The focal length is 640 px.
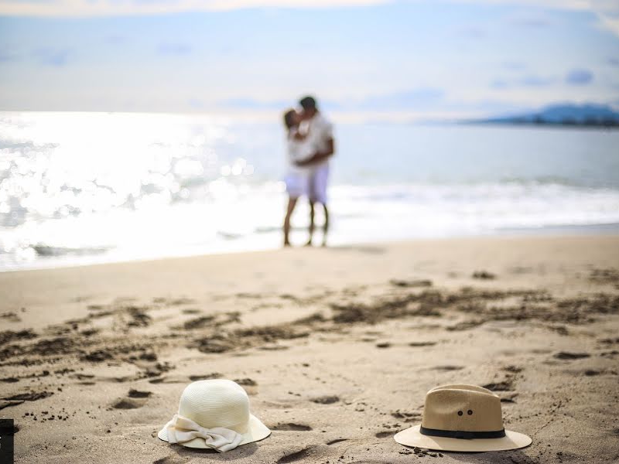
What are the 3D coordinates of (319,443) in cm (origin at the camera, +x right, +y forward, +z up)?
(5, 289, -96)

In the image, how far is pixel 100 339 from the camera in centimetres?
433

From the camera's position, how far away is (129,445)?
286 cm

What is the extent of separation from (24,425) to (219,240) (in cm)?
666

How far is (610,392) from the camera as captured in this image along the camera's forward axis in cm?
346

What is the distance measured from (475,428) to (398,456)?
370 millimetres

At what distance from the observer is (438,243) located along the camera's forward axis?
8.82m

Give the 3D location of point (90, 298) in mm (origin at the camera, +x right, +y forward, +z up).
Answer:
(-1828, 5341, -551)

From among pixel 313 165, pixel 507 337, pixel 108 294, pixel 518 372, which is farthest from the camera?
pixel 313 165

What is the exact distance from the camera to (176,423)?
293 centimetres

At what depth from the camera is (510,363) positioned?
397 cm

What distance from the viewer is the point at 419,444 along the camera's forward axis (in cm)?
284

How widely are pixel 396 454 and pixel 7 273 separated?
489 centimetres

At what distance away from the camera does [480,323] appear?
484cm

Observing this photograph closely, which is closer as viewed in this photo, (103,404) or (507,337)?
(103,404)

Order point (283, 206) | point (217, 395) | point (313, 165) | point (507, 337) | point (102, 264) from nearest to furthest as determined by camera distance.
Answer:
1. point (217, 395)
2. point (507, 337)
3. point (102, 264)
4. point (313, 165)
5. point (283, 206)

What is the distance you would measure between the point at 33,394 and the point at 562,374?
2977mm

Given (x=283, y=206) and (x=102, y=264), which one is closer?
(x=102, y=264)

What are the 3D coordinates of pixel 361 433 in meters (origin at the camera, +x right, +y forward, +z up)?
(0.25, 3.03, -0.96)

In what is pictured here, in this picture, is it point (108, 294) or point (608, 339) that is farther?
point (108, 294)

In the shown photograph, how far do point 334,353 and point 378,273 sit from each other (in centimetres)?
252

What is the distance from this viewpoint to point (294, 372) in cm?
385

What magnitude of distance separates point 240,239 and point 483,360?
20.4ft
